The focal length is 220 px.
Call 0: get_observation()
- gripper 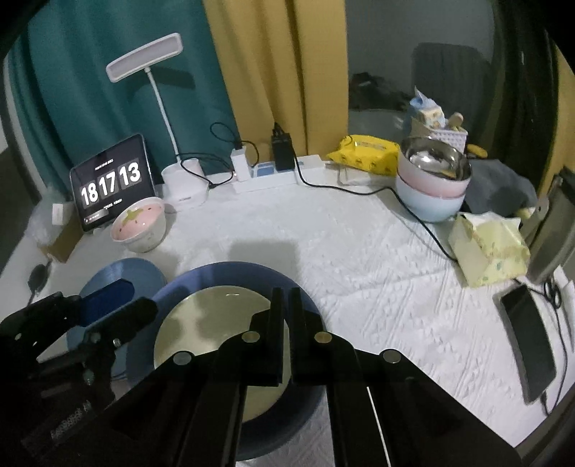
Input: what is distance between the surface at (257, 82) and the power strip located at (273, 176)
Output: 18.5 centimetres
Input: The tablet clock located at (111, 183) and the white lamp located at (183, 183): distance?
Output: 20.3 centimetres
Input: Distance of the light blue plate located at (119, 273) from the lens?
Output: 28.1 centimetres
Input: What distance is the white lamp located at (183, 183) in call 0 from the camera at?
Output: 43.0 centimetres
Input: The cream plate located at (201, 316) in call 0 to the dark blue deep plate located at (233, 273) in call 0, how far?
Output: 4.9 centimetres
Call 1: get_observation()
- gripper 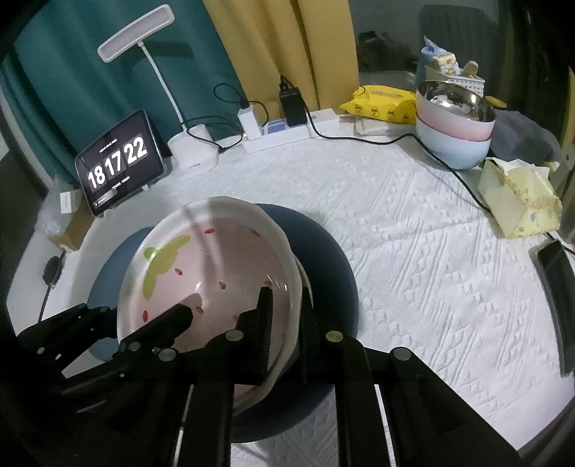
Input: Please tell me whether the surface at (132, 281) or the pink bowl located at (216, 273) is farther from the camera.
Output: the pink bowl located at (216, 273)
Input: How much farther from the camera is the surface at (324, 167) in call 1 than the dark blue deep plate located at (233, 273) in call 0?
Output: 12.3 centimetres
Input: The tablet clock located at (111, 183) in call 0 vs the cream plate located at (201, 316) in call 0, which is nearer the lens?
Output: the cream plate
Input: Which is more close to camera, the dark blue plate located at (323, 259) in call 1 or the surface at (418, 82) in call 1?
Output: the dark blue plate located at (323, 259) in call 1
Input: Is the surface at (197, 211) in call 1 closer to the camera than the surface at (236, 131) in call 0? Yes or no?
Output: yes
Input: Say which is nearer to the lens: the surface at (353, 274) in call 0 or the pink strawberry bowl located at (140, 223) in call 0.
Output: the surface at (353, 274) in call 0
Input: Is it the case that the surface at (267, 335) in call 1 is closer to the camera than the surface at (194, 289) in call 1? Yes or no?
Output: yes
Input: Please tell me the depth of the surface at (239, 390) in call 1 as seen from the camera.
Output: 8.1 centimetres
